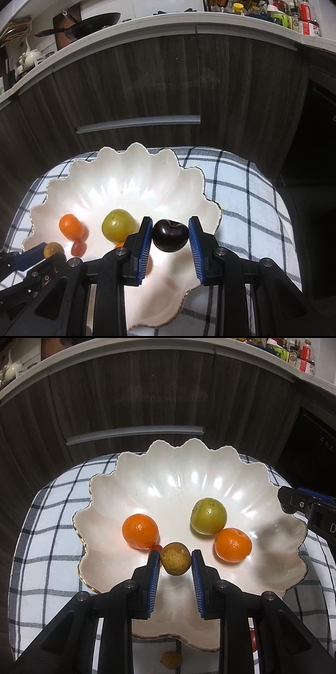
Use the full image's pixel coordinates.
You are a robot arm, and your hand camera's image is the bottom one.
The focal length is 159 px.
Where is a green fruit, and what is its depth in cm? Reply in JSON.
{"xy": [208, 516], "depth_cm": 18.3}
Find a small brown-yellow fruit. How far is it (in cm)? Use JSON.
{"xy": [175, 558], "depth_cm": 10.9}
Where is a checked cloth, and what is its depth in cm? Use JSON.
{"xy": [48, 544], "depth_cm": 18.7}
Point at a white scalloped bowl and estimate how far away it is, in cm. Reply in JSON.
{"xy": [177, 477], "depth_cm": 25.9}
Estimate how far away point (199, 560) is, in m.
0.099
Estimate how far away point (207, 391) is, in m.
0.426
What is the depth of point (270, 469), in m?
0.321
